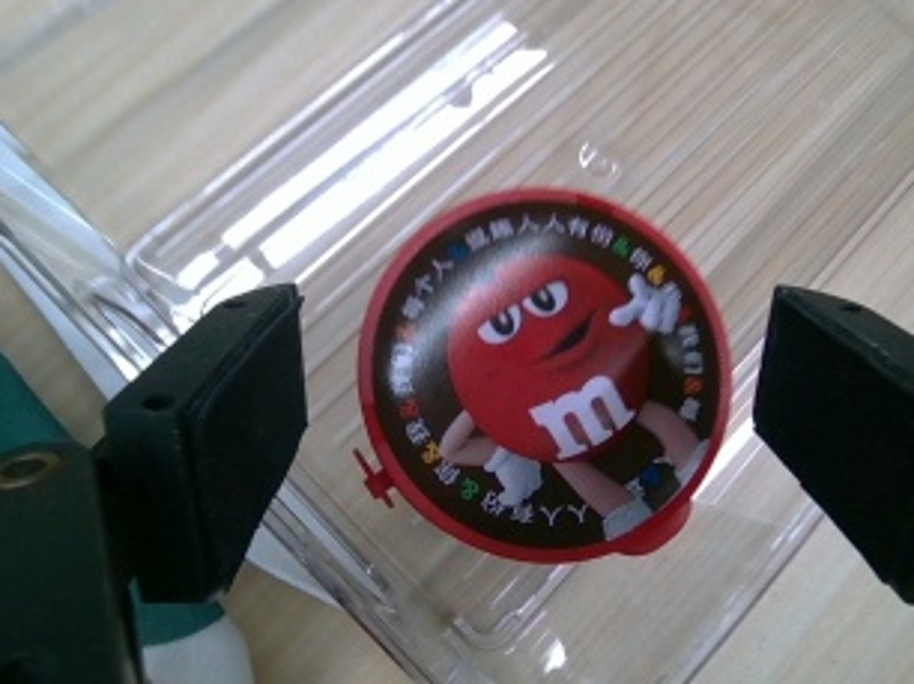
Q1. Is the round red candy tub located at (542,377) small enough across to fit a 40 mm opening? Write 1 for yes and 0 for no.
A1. 0

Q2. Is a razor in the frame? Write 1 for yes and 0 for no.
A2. 0

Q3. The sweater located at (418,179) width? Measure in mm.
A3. Sweater not found

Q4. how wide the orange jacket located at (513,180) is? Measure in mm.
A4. Not in the image

